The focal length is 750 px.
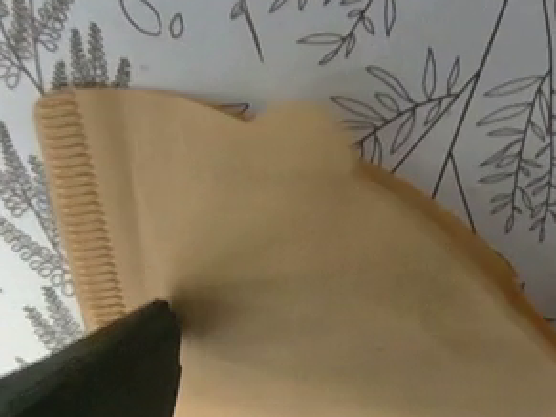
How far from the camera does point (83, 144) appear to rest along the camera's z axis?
14.2 cm

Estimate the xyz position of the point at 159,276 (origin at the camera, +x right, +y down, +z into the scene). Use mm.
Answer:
(-23, 13, 152)

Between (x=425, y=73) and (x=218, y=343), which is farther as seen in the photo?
(x=218, y=343)

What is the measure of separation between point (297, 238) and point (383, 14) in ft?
0.145

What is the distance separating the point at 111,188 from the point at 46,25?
0.031 metres

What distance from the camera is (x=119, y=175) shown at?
0.472ft

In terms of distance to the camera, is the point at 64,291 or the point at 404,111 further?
the point at 64,291

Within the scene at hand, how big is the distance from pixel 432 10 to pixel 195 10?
3.9 cm

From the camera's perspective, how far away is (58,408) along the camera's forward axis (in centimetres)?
10.0

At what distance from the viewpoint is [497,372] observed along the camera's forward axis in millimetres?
148

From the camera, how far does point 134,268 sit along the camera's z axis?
0.500 ft

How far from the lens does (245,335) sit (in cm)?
15.4

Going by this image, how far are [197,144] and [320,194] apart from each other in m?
0.024

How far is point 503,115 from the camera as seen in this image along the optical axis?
12.8 cm

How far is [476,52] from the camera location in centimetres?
12.4

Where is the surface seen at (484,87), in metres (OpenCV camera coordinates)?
(0.036, -0.021, 0.126)

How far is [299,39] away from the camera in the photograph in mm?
128

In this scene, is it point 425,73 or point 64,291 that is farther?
point 64,291

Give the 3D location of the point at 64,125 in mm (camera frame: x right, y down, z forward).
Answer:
(-38, -15, 141)
